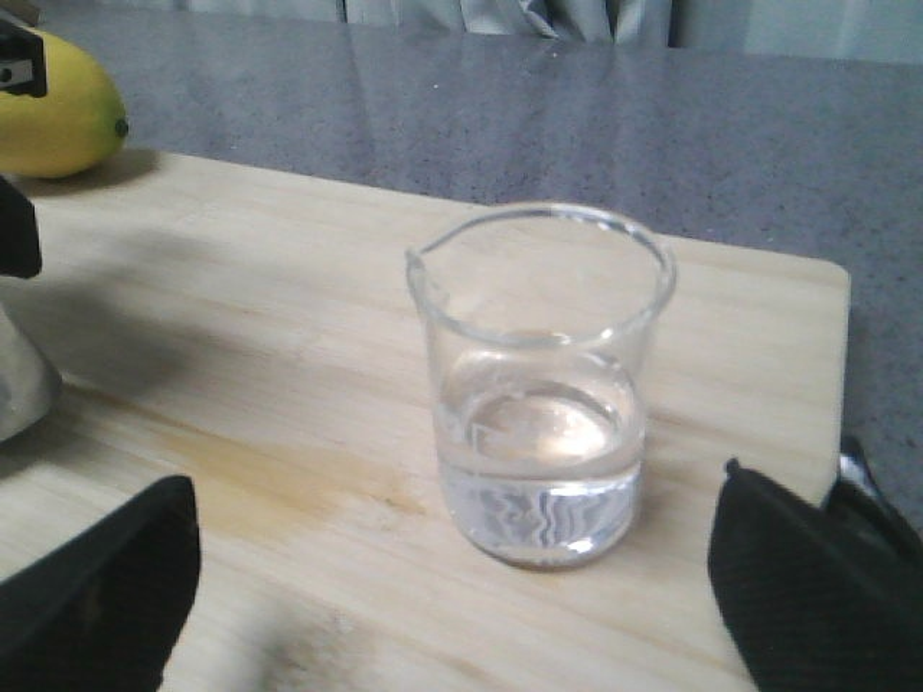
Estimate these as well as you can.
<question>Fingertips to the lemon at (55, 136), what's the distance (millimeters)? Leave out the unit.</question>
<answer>274</answer>
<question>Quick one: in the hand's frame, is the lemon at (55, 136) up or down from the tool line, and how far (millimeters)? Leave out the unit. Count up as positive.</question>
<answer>42</answer>
